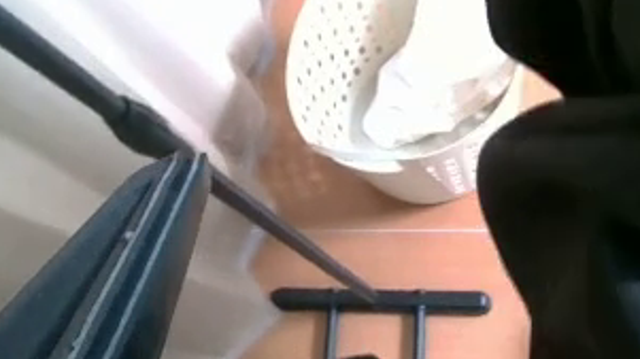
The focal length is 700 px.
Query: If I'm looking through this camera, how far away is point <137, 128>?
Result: ~57 cm
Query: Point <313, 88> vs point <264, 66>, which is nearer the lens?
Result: point <313, 88>
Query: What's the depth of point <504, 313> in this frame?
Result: ~124 cm
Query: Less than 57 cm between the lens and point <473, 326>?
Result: nope
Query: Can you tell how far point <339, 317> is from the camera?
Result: ~135 cm
